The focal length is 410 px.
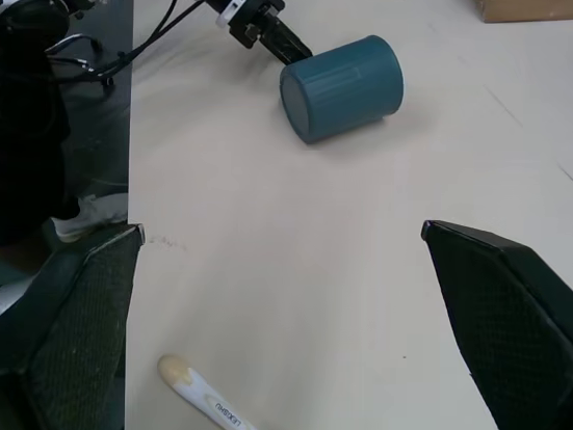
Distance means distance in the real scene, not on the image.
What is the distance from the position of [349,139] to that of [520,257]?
324mm

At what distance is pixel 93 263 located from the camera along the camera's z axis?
72mm

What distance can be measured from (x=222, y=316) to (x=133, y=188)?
154 mm

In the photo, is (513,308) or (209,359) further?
(209,359)

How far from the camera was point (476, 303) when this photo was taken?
0.082m

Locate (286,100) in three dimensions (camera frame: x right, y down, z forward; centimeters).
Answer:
(0.0, -11.0, 38.9)

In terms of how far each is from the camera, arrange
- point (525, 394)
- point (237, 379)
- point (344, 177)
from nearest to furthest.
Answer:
point (525, 394)
point (237, 379)
point (344, 177)

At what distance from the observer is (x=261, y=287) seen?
30.1 cm

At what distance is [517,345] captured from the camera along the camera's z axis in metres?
0.070

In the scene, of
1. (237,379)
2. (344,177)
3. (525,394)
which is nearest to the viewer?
(525,394)

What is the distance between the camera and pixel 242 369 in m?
0.264

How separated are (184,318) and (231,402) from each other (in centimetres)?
6.6

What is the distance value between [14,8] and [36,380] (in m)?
0.384

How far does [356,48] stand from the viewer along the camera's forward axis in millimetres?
365

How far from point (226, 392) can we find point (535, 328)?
22.3cm

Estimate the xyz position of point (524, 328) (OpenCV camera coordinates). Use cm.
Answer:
(3.8, 1.8, 6.8)

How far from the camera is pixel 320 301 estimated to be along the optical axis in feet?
0.959

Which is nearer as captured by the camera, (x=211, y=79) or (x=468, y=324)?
(x=468, y=324)

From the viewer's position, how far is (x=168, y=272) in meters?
0.311

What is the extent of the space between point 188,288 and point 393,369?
0.493ft

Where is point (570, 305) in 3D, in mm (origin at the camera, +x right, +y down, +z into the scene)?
(44, 14, 65)

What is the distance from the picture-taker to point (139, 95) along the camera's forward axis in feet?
1.458

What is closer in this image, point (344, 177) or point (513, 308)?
point (513, 308)
